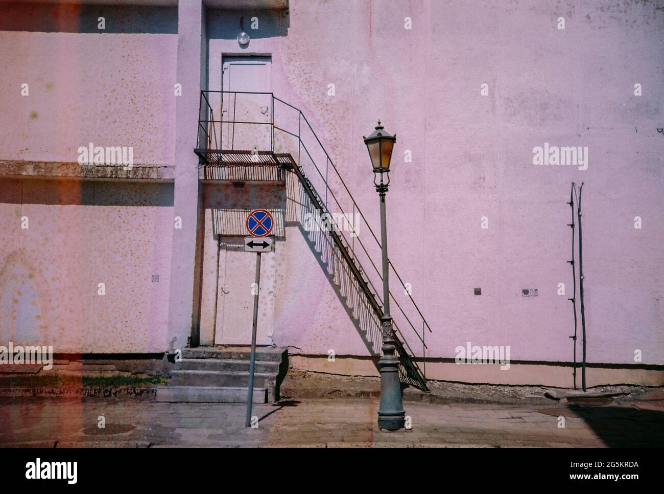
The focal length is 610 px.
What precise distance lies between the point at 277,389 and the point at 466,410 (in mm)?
3633

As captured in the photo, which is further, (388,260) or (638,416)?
(388,260)

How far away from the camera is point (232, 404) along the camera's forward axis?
11.5 m

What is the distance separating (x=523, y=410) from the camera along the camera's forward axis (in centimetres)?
1167

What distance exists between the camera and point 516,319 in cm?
1285

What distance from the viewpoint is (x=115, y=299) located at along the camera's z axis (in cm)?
1310

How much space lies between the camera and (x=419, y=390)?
40.5ft

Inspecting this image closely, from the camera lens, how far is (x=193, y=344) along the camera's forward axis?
12.8 m

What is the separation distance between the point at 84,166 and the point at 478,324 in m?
8.97

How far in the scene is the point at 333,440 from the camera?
894 cm

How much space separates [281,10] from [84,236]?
6.51 m

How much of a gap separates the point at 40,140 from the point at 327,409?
8.44 m

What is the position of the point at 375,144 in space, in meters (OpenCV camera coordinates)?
(0.72, -1.68, 10.11)

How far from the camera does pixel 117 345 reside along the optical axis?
13008 millimetres

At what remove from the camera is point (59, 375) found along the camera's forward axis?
40.8ft

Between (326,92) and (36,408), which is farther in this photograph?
(326,92)

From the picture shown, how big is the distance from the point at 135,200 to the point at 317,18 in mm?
5605

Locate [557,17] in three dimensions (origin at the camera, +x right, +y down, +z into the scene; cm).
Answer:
(489, -496, 1331)

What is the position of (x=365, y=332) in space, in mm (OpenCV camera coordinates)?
(720, 1803, 13023)

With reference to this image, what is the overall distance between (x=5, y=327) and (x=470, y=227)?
10050 mm

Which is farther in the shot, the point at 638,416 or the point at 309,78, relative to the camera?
the point at 309,78
